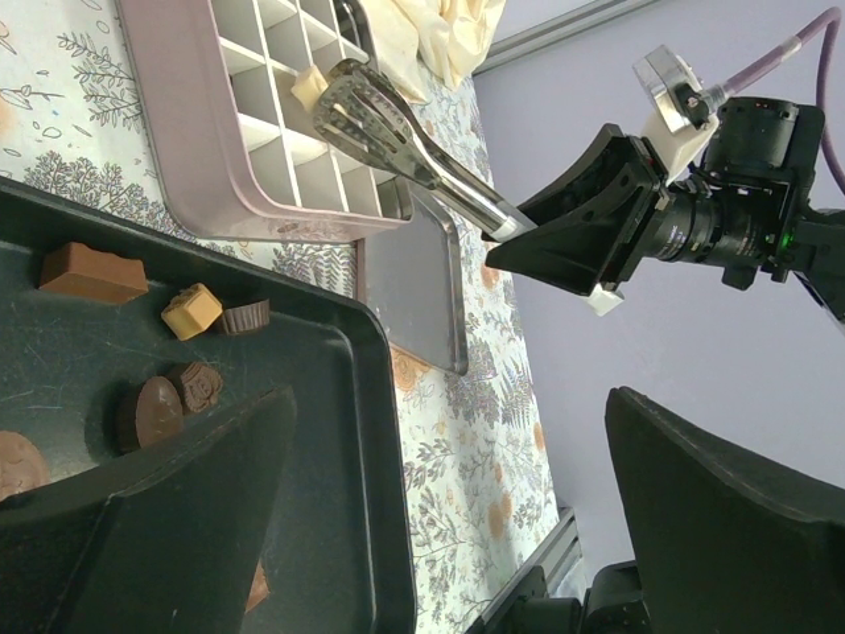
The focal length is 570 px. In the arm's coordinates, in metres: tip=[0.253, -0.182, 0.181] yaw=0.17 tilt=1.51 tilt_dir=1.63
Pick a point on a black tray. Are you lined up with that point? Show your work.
Black tray: pixel (29, 357)
Where the gripper would land, going straight down: (45, 482)
Offset right in the image ≈ -0.024 m
Offset up in the image ≈ 0.042 m
Image right, in the arm's axes = (cos(yaw), sin(yaw)) = (cos(0.17), sin(0.17)) = (0.986, 0.169)
Image up, in the arm's axes = (-sin(yaw), cos(yaw)) = (-0.169, 0.986)
Move = offset right * image right + offset up * image up = -0.024 * (0.986, 0.169) + 0.042 * (-0.169, 0.986) = (-0.031, 0.037) m
Goal = tip + move = (0.253, -0.182) + (-0.031, 0.037) = (0.222, -0.145) m
Distance to move = sqrt((-0.031)^2 + 0.037^2) = 0.048 m
Lined up (within 0.02 m)? 0.048 >= 0.02, so no
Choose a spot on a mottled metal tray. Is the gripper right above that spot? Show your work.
Mottled metal tray: pixel (411, 267)
Where the gripper would land, going straight down: (45, 482)
Offset right in the image ≈ 0.239 m
Offset up in the image ≈ 0.270 m
Image right, in the arm's axes = (cos(yaw), sin(yaw)) = (cos(0.17), sin(0.17)) = (0.986, 0.169)
Image up, in the arm's axes = (-sin(yaw), cos(yaw)) = (-0.169, 0.986)
Move = offset right * image right + offset up * image up = 0.239 * (0.986, 0.169) + 0.270 * (-0.169, 0.986) = (0.190, 0.307) m
Goal = tip + move = (0.253, -0.182) + (0.190, 0.307) = (0.443, 0.125) m
Distance to move = sqrt(0.190^2 + 0.307^2) = 0.361 m
Lined up (within 0.02 m)? 0.361 >= 0.02, so no
